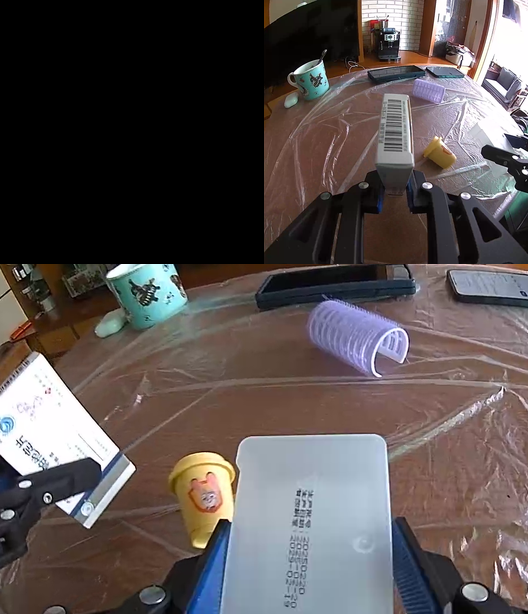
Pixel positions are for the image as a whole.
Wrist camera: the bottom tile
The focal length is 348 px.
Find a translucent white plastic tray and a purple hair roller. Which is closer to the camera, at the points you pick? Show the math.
Translucent white plastic tray: pixel (310, 550), depth ≈ 10.1 cm
Purple hair roller: pixel (359, 338), depth ≈ 22.1 cm
Compare the depths: 10.1 < 22.1
Closer: translucent white plastic tray
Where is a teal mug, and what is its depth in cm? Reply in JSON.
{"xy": [147, 289], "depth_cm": 33.7}
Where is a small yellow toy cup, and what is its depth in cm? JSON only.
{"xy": [204, 498], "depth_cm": 16.2}
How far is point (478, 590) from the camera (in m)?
0.075
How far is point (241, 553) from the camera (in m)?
0.103
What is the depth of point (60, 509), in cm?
21.2
